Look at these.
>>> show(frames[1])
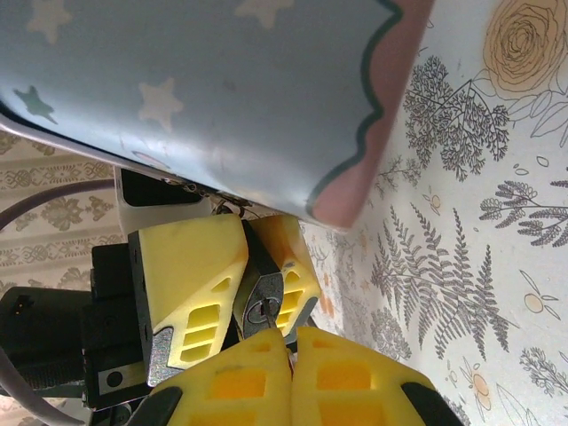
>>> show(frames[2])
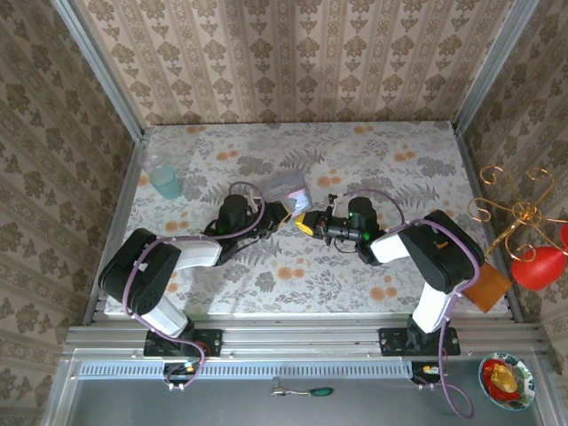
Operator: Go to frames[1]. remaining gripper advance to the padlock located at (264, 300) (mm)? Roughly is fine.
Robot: Roughly 16 millimeters.
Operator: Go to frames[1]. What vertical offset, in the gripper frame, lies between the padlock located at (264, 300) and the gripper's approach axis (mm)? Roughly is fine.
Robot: A correction of 2 millimeters up.
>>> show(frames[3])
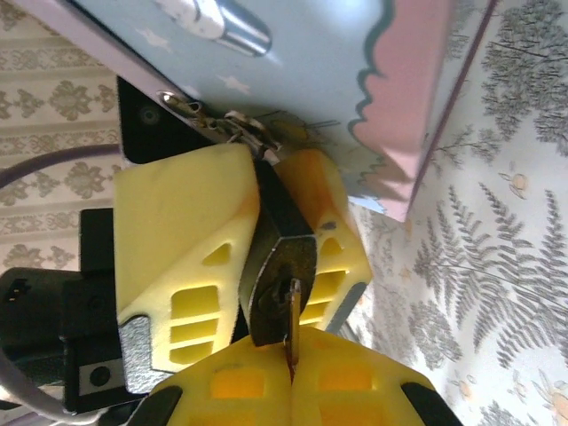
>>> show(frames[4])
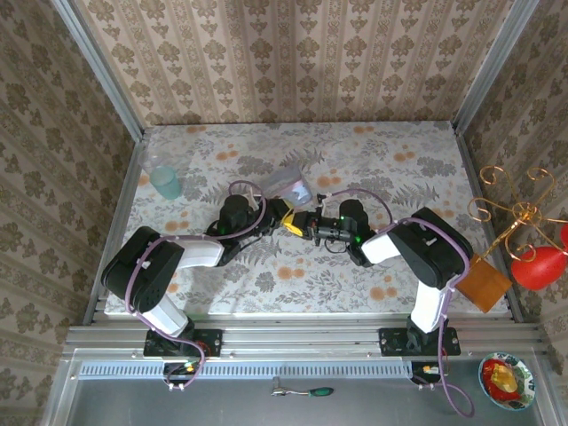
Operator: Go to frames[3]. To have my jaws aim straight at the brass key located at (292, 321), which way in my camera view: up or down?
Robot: Up.
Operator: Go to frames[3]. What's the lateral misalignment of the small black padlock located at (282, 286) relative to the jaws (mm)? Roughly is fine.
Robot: I'd say 2 millimeters to the left.
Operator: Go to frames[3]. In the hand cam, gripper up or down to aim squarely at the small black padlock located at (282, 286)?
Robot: Shift up.
